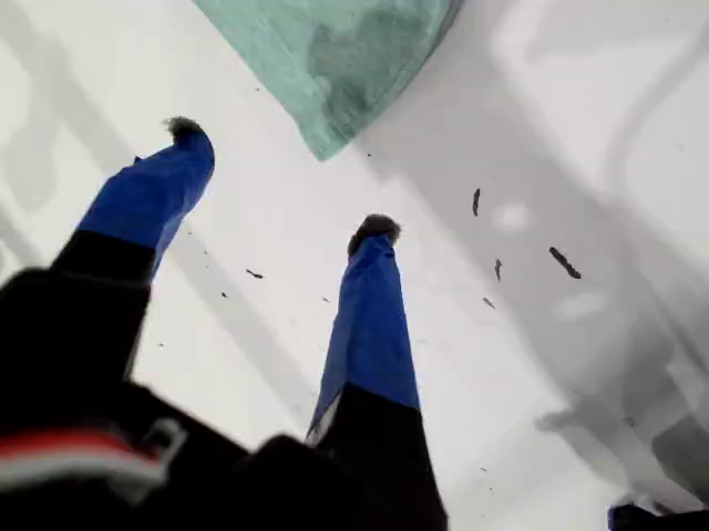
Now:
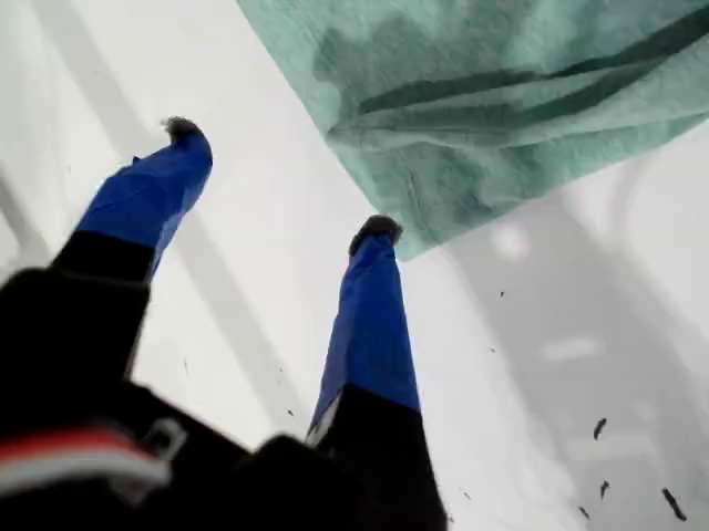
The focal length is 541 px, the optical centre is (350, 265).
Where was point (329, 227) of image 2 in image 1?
[193, 70]
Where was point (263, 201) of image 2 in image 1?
[132, 67]
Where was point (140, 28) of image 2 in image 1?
out of view
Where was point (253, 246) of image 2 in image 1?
[139, 123]
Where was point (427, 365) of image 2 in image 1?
[317, 197]
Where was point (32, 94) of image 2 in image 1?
out of view
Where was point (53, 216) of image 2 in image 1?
out of view
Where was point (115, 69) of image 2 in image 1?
out of view
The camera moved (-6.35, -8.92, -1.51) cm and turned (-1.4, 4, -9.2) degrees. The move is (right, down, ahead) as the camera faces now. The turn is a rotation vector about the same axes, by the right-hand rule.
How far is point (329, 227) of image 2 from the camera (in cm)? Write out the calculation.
Same point in image 1: (193, 70)
Lens distortion: small
Corrected for the turn = (193, 70) rotated by (1.4, -4, 9.2) degrees = (185, 24)
Parallax in y = 24 - 227 = -203 px
Pixels from centre = 24 - 265 = -241 px
Depth = (focal length × move down - pixels from centre × move ahead) / parallax = (541 × (-8.92) - (-241) × (-1.51)) / (-203) = (-4825.72 - 363.91) / (-203) = -5189.63 / (-203) = 25.6 cm
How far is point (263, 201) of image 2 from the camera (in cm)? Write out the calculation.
Same point in image 1: (132, 67)
Lens distortion: small
Corrected for the turn = (132, 67) rotated by (1.4, -4, 9.2) degrees = (122, 9)
Parallax in y = 9 - 201 = -192 px
Pixels from centre = 9 - 265 = -256 px
Depth = (focal length × move down - pixels from centre × move ahead) / parallax = (541 × (-8.92) - (-256) × (-1.51)) / (-192) = (-4825.72 - 386.56) / (-192) = -5212.28 / (-192) = 27.1 cm
